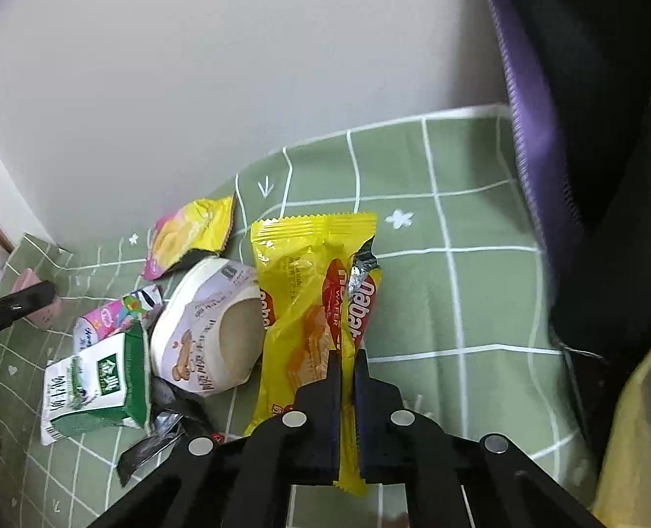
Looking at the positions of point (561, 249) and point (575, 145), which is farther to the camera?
point (561, 249)

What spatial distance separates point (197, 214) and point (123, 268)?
0.135m

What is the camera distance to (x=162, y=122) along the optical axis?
201mm

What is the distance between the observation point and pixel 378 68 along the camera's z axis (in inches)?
6.34

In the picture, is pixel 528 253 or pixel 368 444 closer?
pixel 368 444

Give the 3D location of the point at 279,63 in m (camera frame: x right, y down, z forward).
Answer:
(-0.032, -0.133, 0.165)

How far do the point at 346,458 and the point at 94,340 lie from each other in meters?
0.253

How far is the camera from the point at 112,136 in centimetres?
20.8

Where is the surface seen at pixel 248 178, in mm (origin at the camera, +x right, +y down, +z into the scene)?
(-59, -66, 219)

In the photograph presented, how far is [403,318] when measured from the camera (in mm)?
128

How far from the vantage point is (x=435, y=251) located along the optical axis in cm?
13.5

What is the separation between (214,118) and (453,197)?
0.178m

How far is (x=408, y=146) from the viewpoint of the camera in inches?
6.54

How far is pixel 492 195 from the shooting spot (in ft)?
0.484

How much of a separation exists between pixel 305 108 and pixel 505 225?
0.148 m

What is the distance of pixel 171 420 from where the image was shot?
14.2cm

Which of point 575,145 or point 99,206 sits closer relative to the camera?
point 575,145

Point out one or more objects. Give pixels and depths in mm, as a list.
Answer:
- white bear-print bag [203, 333]: 151 mm
- yellow wafer wrapper [306, 299]: 132 mm
